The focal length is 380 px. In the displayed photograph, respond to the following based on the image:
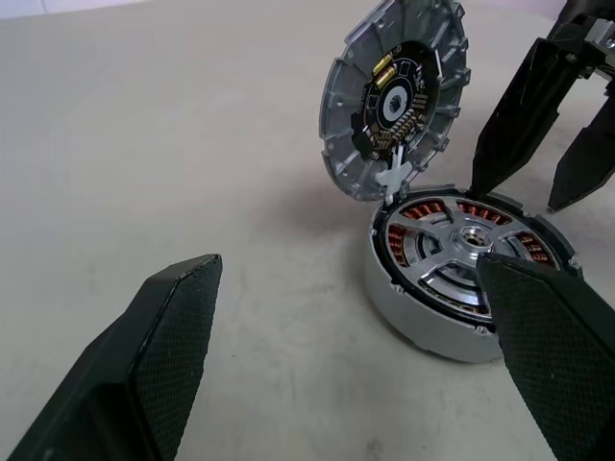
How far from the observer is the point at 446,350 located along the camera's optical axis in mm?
147

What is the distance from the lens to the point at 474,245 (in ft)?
0.549

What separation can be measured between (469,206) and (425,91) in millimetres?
62

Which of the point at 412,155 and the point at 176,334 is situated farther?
the point at 412,155

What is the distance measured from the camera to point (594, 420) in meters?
0.062

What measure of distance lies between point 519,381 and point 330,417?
0.071 meters

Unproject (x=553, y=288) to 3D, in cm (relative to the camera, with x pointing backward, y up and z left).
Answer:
(-7.3, -1.1, -4.8)

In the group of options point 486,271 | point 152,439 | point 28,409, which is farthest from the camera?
point 28,409

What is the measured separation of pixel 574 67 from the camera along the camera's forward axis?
15.6 cm

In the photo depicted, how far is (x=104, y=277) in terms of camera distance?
0.577ft

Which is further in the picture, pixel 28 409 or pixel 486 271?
pixel 28 409

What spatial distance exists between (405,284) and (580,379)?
86 mm

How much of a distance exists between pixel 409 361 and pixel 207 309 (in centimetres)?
9.2

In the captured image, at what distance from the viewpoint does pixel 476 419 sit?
132mm

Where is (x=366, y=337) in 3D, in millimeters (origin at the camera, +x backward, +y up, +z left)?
(-158, -44, -24)

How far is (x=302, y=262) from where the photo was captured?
19.1 centimetres

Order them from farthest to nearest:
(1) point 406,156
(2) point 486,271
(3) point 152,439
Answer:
(1) point 406,156 > (2) point 486,271 > (3) point 152,439

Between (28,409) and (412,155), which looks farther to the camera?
(412,155)

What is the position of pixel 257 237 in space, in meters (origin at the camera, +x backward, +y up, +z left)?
(-0.201, -0.003, 0.027)

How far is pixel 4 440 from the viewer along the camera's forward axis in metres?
0.123

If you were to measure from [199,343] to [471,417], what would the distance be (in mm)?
103

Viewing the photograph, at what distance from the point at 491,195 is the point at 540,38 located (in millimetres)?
74

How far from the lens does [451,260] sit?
16.0 centimetres
